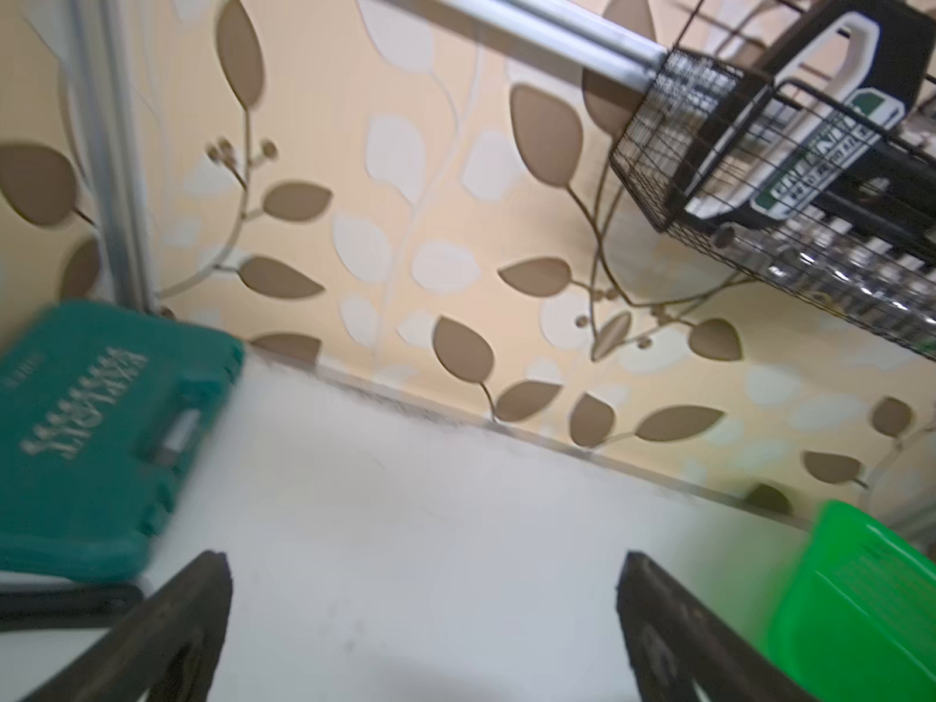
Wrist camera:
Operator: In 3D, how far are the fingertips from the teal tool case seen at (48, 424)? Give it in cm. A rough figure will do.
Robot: About 38 cm.
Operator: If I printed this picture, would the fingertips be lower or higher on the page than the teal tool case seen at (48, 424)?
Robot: Lower.
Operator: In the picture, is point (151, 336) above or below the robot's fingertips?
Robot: Above.
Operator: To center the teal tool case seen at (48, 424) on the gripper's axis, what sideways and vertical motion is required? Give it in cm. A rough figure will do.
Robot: 31 cm left, then 11 cm down.
